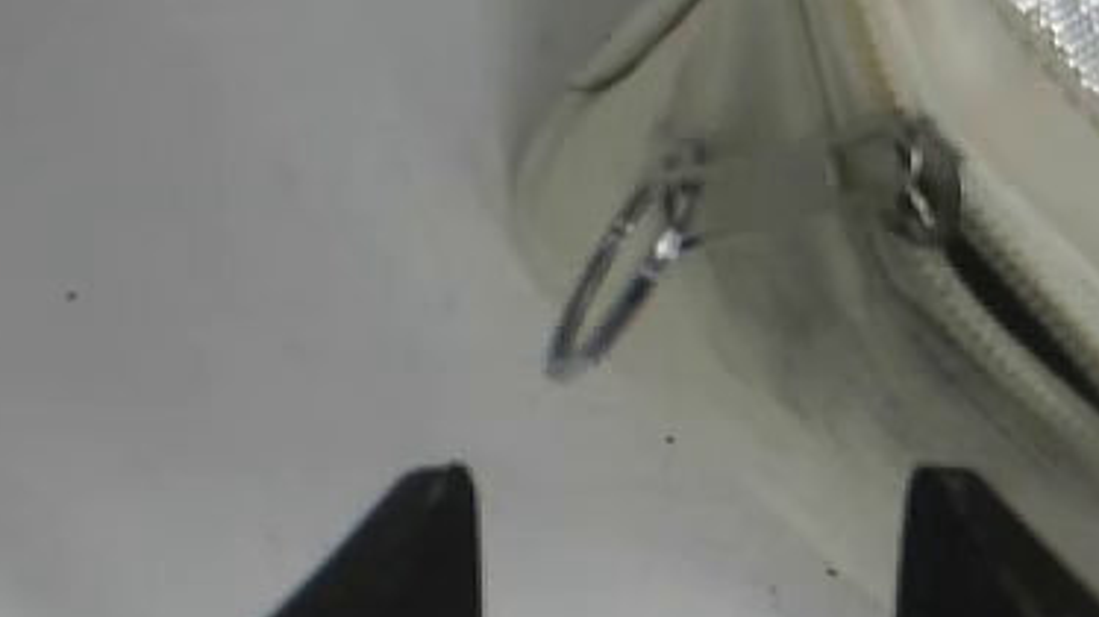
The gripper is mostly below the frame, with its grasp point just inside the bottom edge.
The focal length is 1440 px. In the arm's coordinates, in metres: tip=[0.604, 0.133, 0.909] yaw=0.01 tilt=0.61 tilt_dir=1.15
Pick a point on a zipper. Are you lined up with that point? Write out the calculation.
Zipper: pixel (1012, 315)
Going straight down, the gripper lands at: (448, 527)
Gap right in the picture ≈ 0.032 m
Gap up in the picture ≈ 0.026 m
Picture right, in the arm's axes = (cos(yaw), sin(yaw)) = (cos(0.01), sin(0.01)) = (1.000, 0.010)
Picture up, in the arm's axes = (-sin(yaw), cos(yaw)) = (-0.010, 1.000)
Move = gap right · picture right + gap up · picture up = 0.032 · (1.000, 0.010) + 0.026 · (-0.010, 1.000) = (0.032, 0.026) m
New position = tip + move = (0.604, 0.133) + (0.032, 0.026) = (0.636, 0.159) m
Distance to move = √(0.032² + 0.026²) = 0.041 m
Lined up (within 0.02 m)? 0.041 ≥ 0.02, so no
